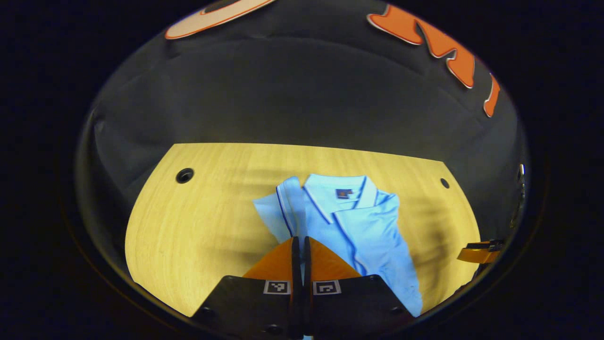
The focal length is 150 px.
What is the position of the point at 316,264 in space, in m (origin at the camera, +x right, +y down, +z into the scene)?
(0.011, 0.076, 0.091)

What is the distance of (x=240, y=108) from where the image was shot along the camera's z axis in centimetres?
31.3

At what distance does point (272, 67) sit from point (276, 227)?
36.9 cm

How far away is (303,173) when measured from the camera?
384 mm

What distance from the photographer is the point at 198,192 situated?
29.9 centimetres

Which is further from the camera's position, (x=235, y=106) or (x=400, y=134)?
(x=400, y=134)

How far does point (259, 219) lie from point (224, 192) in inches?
4.55

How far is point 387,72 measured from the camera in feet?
0.723

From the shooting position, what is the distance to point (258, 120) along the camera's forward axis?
1.177 feet

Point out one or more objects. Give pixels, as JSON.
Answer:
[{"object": "pinched sleeve", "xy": [283, 208]}]

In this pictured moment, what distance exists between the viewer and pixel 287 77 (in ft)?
0.879

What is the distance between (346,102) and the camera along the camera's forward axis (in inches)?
12.47

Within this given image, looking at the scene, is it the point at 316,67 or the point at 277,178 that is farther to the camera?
the point at 277,178

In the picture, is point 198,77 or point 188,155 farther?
point 188,155

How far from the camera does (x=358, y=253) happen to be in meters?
0.217

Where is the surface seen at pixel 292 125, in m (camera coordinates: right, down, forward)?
(-0.023, -0.142, 0.383)

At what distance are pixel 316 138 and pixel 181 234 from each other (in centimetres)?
44.7

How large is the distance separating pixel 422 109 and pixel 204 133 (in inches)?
25.47
